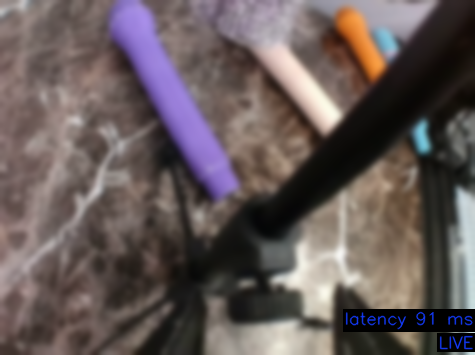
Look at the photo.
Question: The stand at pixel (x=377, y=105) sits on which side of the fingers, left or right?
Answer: right

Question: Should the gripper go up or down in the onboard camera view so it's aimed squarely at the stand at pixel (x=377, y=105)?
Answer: up

